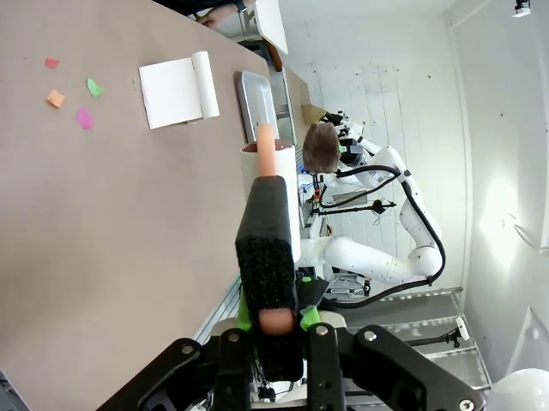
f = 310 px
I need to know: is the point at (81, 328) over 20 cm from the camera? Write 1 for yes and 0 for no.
1
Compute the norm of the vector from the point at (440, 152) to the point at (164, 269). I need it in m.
Approximately 3.941 m.
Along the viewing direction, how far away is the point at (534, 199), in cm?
Approximately 201.5 cm.
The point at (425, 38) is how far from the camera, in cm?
Approximately 311.7 cm.
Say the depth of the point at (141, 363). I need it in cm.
Approximately 36.5 cm.
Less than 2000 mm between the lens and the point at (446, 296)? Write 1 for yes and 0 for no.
0
